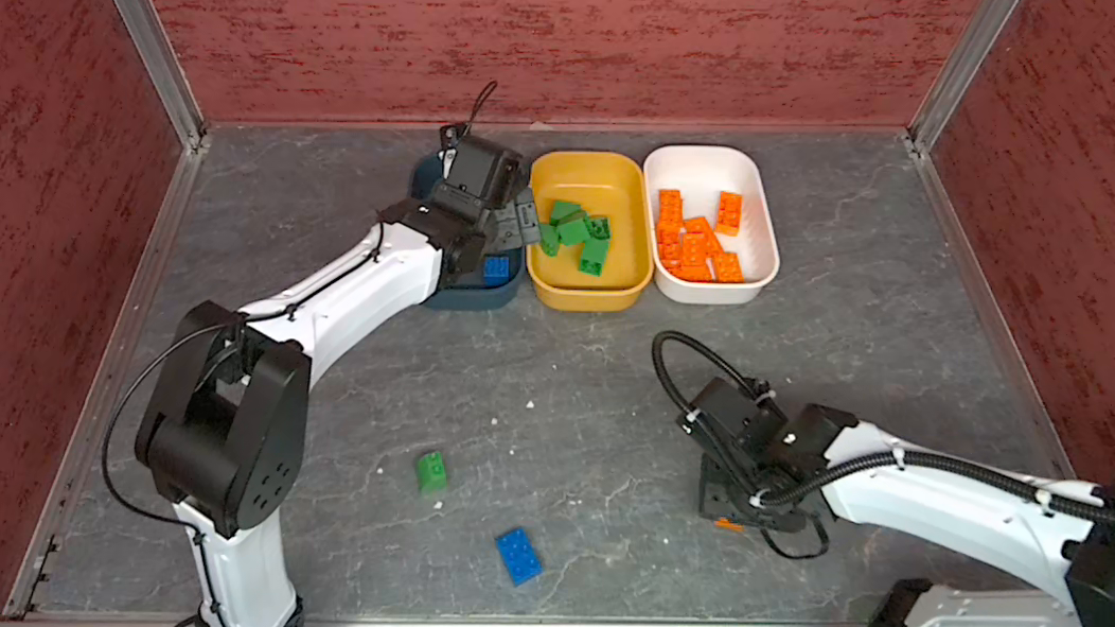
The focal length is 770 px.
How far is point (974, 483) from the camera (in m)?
0.514
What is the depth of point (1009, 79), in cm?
106.8
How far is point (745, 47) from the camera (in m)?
1.139
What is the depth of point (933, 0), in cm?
108.1
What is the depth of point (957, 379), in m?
0.967
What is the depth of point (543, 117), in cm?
126.6
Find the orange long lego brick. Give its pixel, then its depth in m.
(725, 267), 1.046 m
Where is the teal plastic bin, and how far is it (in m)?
(473, 280), 1.020 m
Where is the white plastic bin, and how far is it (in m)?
(703, 174), 1.125 m
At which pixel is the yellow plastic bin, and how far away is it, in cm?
(609, 186), 113.9 cm
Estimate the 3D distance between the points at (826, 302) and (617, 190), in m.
0.329
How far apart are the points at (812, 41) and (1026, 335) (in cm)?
49.6
